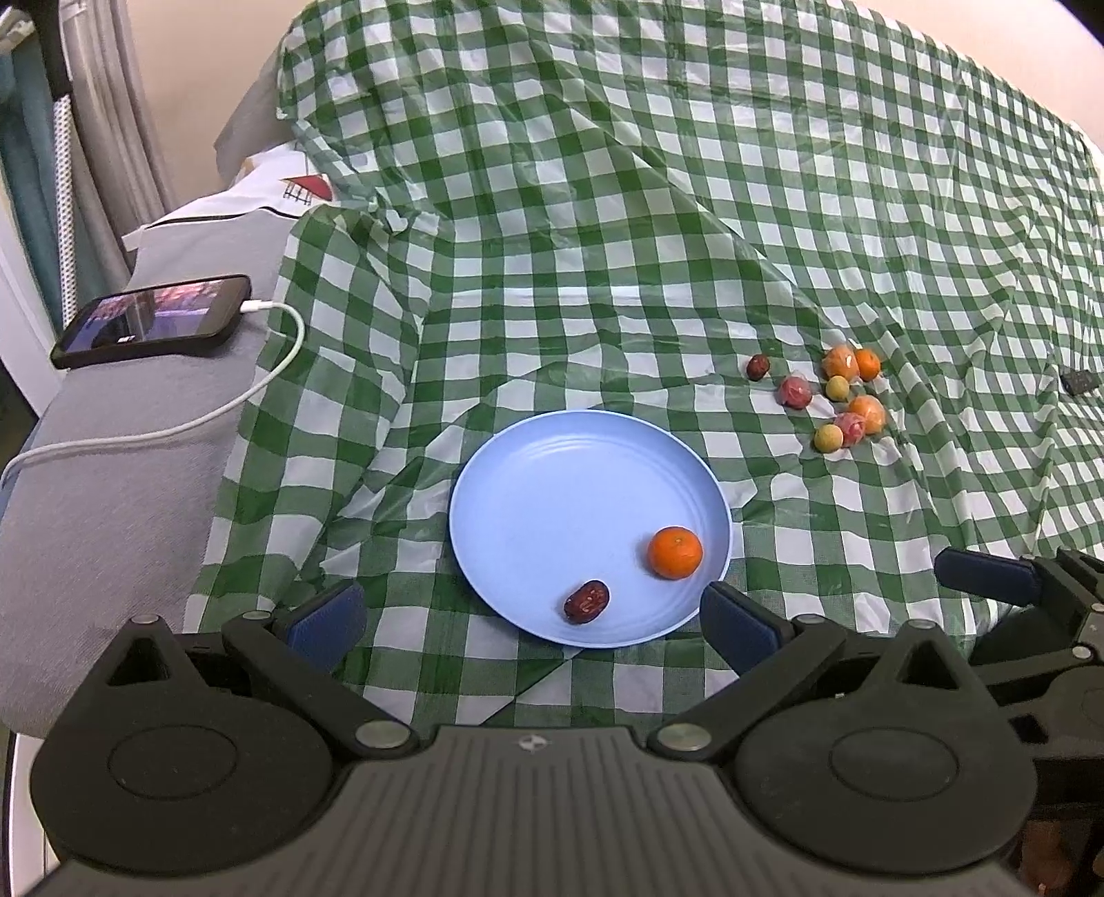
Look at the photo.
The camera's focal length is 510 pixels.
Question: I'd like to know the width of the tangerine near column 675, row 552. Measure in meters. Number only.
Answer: 0.039

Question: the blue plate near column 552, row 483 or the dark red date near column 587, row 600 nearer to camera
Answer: dark red date

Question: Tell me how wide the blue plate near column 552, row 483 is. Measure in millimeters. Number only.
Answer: 197

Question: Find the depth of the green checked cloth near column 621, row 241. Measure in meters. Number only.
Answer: 0.557

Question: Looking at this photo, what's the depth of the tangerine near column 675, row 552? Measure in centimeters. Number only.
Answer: 32.8

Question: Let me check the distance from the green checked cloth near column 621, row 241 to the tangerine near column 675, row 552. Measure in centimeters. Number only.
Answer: 39.0

